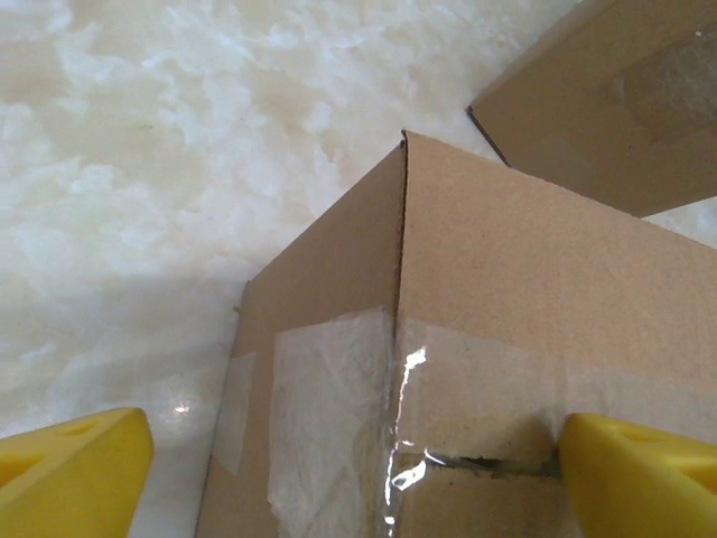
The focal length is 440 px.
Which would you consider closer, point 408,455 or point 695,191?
point 408,455

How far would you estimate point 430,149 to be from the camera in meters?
0.103

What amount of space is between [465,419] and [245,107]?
231 mm

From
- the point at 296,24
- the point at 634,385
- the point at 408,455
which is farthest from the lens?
the point at 296,24

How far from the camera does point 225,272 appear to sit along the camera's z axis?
23.4 cm

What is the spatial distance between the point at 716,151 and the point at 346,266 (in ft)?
0.825

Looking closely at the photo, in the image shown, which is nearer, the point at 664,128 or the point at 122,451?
the point at 122,451

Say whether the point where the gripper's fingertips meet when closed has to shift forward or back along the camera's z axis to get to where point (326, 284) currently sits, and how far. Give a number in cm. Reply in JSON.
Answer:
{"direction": "forward", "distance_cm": 3.1}

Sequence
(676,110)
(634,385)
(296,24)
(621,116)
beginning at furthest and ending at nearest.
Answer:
1. (296,24)
2. (621,116)
3. (676,110)
4. (634,385)

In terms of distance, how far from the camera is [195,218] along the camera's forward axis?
234 millimetres

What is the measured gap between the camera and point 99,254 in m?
0.210

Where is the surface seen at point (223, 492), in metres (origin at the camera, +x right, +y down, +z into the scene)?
(-0.051, 0.087, 0.174)

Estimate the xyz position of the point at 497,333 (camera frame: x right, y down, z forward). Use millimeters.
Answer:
(32, 13, 95)

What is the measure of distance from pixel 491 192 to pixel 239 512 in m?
0.131

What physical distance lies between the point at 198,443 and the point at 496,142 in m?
0.286

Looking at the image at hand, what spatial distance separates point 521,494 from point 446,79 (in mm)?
316

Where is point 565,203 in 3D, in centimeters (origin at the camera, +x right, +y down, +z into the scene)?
(5.7, -1.9, 11.8)

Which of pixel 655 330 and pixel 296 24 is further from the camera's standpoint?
pixel 296 24

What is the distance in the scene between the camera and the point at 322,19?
29.7 cm

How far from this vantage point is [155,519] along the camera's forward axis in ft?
0.647

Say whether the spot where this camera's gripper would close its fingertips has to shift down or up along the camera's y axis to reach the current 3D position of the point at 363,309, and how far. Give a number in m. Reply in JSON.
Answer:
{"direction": "up", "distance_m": 0.026}

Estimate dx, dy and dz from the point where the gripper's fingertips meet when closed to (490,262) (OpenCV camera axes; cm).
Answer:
(3.1, -3.6, 0.6)

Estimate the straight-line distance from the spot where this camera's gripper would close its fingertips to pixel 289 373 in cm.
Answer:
4.5

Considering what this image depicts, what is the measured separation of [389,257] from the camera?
0.094 metres

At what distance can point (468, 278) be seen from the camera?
9.6 cm

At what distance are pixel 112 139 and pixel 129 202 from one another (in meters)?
0.034

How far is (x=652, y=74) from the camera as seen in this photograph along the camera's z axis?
23.9 cm
